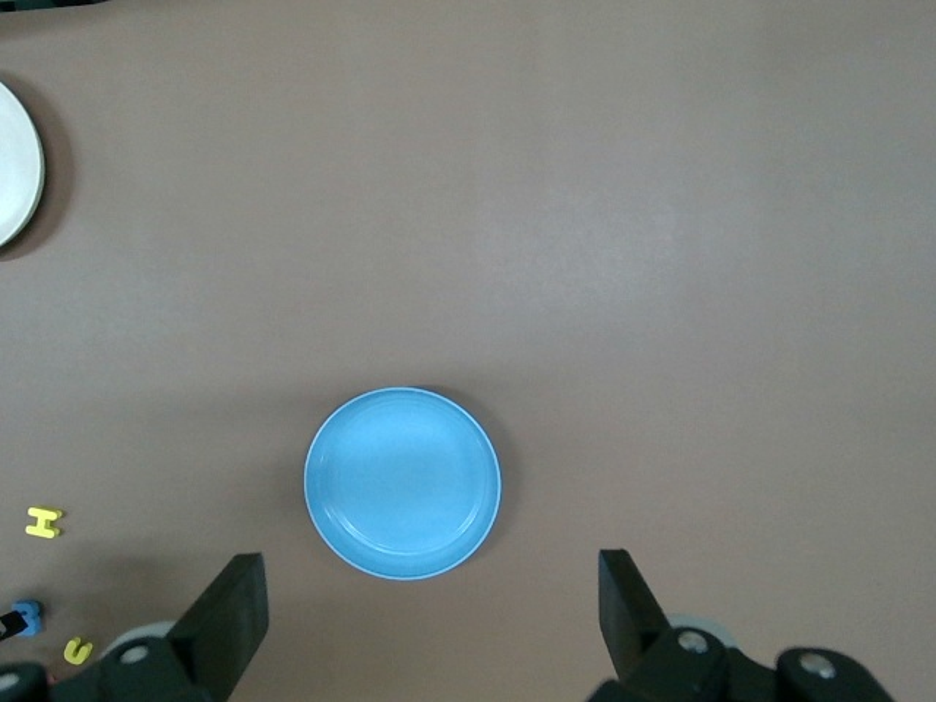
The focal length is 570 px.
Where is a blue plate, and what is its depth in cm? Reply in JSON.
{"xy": [401, 464], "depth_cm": 58.3}
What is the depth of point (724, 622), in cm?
58.4
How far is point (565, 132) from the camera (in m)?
0.558
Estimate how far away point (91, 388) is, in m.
0.600
